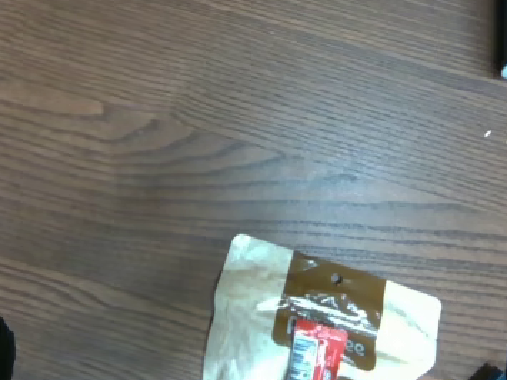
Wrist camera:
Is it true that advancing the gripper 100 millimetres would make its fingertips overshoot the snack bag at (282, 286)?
No
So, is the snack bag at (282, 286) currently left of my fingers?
No
